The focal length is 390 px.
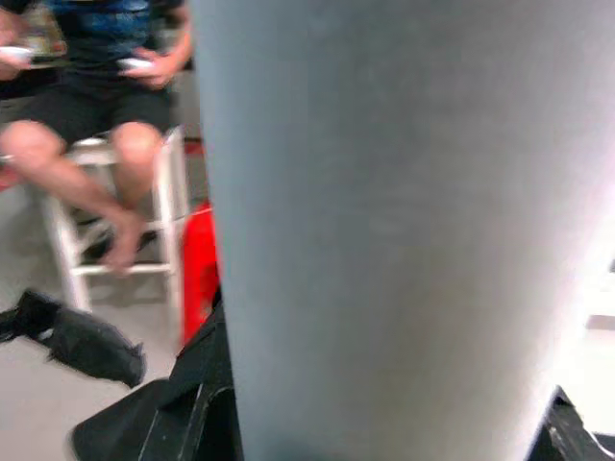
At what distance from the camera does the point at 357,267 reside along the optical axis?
1.85 inches

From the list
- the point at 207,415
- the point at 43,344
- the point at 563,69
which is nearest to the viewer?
the point at 563,69

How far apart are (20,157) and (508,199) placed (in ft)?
3.93

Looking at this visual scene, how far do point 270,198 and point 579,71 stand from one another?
0.115 ft

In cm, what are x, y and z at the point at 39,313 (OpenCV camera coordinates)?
(-12.4, 4.1, 18.2)

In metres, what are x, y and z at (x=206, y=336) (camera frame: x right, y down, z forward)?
(-0.019, 0.022, 0.076)

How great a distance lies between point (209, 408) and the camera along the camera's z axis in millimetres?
62

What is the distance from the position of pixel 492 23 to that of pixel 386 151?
1.5 cm

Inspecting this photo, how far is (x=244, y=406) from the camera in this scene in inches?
2.44

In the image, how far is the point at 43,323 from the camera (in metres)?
0.18

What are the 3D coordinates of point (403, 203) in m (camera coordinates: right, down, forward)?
(0.011, -0.003, 0.043)

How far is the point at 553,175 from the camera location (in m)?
0.04

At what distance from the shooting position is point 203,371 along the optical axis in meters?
0.07

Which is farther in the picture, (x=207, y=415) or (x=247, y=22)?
(x=207, y=415)

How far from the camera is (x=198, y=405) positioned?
0.06 meters

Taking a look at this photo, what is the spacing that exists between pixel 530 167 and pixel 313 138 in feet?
0.08

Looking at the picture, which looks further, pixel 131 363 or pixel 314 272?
pixel 131 363

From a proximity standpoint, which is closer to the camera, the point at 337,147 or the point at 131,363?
the point at 337,147

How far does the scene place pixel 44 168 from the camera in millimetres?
1011

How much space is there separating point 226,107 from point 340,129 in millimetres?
15

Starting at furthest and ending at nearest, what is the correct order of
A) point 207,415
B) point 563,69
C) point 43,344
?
point 43,344 → point 207,415 → point 563,69

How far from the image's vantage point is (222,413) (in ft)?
0.21

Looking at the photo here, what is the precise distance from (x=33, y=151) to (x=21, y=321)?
3.292 ft
